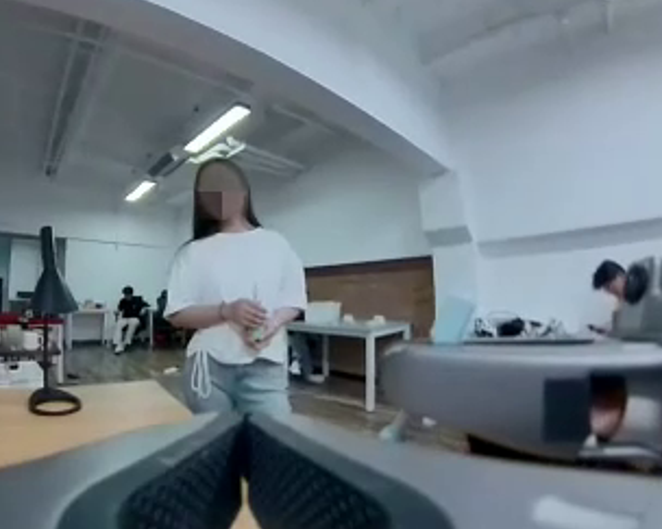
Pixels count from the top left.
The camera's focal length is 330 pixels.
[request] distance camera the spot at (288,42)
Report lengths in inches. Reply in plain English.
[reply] The spot at (288,42) is at a depth of 56.5 inches.
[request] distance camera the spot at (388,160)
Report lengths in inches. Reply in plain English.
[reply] The spot at (388,160) is at a depth of 146.1 inches.
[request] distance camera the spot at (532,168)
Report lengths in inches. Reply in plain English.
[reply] The spot at (532,168) is at a depth of 107.4 inches.
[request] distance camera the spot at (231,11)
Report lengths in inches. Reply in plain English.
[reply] The spot at (231,11) is at a depth of 45.7 inches.
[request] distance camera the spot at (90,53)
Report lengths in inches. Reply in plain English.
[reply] The spot at (90,53) is at a depth of 83.6 inches.
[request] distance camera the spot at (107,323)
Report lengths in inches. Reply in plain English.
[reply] The spot at (107,323) is at a depth of 182.3 inches.
